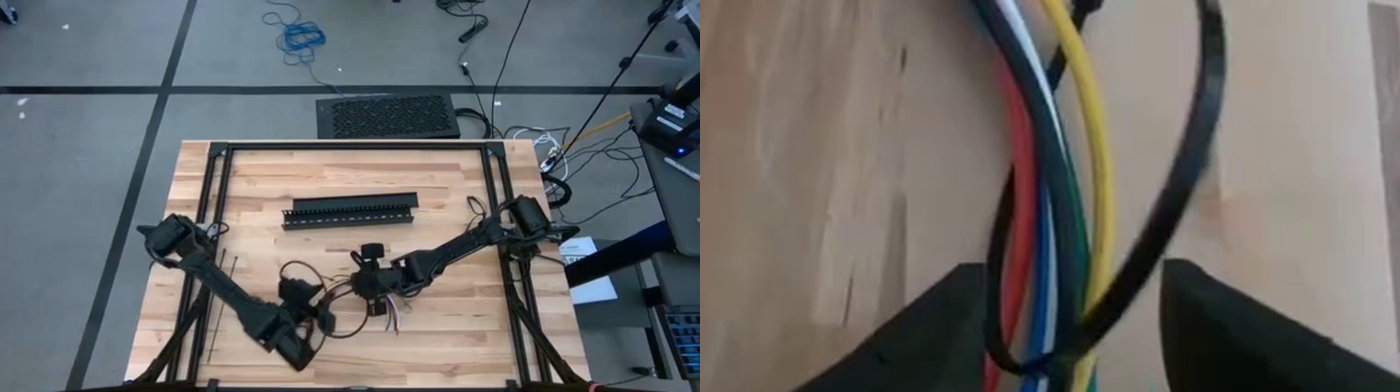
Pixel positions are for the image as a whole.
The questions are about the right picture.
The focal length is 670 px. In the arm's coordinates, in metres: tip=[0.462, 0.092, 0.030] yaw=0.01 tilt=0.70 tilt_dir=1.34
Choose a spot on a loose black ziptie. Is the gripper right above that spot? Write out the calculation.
Loose black ziptie: at (1140, 146)
Spot straight below the gripper: (1031, 303)
Offset right in the image ≈ 0.027 m
Offset up in the image ≈ 0.038 m
Image right, in the arm's axes = (cos(yaw), sin(yaw)) = (cos(0.01), sin(0.01)) = (1.000, 0.010)
Image up, in the arm's axes = (-sin(yaw), cos(yaw)) = (-0.010, 1.000)
Move = offset right · image right + offset up · image up = 0.027 · (1.000, 0.010) + 0.038 · (-0.010, 1.000) = (0.027, 0.038) m
New position = tip + move = (0.462, 0.092) + (0.027, 0.038) = (0.489, 0.130) m
Length of the move = √(0.027² + 0.038²) = 0.047 m
Lined up (within 0.02 m)? 0.047 ≥ 0.02, so no
